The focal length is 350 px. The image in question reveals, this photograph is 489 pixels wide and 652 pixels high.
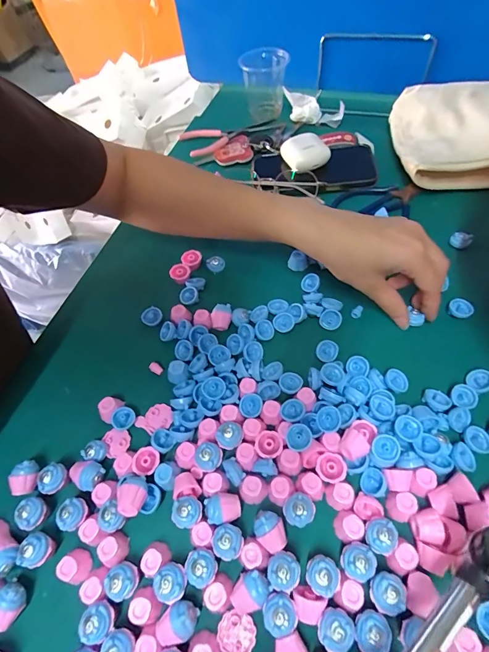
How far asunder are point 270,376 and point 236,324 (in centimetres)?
6.1

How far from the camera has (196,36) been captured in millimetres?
533

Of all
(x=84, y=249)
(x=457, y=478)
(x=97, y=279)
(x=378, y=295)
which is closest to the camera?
(x=457, y=478)

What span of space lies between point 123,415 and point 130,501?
0.075m

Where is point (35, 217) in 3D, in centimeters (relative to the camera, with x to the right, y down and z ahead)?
(-51.3, -26.6, 87.2)

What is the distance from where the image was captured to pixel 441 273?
0.956 ft

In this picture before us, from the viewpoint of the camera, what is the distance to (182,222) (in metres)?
0.343

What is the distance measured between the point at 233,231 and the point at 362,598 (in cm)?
28.6

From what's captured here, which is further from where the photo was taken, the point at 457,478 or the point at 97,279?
the point at 97,279

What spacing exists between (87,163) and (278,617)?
1.138 ft

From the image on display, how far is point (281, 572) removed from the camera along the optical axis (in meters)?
0.217

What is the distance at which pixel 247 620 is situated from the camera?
221mm

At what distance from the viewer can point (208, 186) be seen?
32.9cm

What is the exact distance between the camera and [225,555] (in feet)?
0.754

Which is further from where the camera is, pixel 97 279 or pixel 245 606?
pixel 97 279

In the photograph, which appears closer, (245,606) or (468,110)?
(245,606)

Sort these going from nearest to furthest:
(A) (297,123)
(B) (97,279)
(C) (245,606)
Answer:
(C) (245,606)
(B) (97,279)
(A) (297,123)

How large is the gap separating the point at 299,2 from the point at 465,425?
44.0cm

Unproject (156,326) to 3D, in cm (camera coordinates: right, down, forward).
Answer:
(-8.5, 0.0, 34.2)

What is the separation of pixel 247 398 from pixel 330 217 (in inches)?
6.39

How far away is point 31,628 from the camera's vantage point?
23.0 cm

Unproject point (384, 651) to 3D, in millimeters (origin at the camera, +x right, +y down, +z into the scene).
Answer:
(78, 180, 197)

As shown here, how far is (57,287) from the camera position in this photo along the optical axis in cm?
84.8
